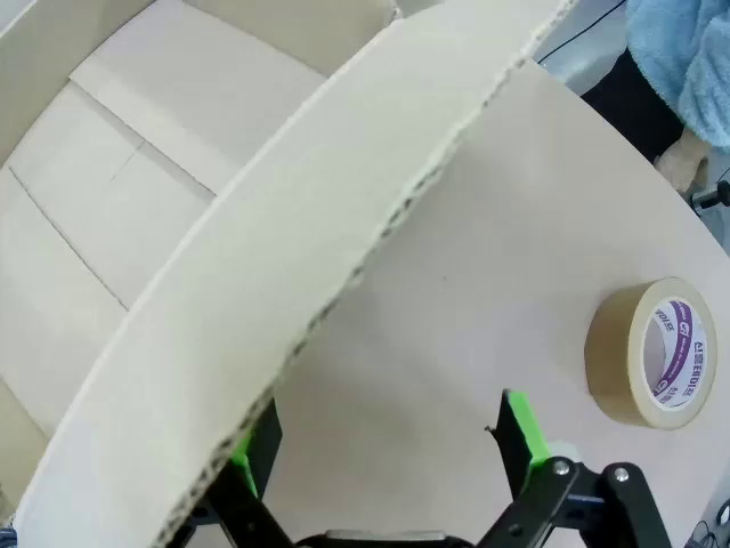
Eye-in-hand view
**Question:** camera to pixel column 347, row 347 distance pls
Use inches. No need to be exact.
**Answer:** About 10 inches.

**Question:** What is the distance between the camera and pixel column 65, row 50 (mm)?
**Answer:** 260 millimeters, roughly.

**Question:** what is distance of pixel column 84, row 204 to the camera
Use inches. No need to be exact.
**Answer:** It's about 11 inches away.

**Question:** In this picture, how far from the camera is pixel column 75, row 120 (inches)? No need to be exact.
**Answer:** Close to 11 inches.

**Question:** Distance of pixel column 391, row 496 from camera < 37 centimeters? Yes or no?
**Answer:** Yes

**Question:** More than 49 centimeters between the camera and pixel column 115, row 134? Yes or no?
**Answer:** No

